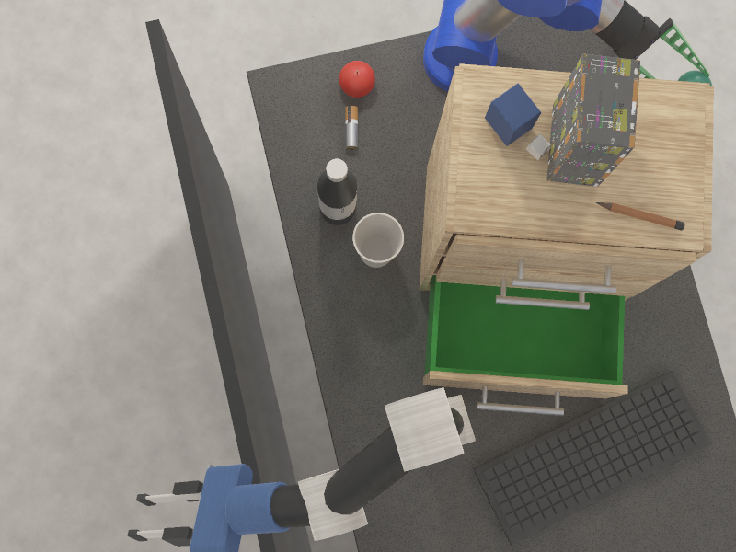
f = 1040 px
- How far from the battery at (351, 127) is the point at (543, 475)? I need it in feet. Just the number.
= 2.1
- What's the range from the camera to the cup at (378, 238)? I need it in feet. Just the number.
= 5.6
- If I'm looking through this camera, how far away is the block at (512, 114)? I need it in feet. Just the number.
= 4.0
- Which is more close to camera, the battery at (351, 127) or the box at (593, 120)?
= box
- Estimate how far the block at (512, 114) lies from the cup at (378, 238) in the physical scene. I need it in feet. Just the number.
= 1.7
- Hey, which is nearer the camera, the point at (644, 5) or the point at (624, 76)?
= point at (624, 76)
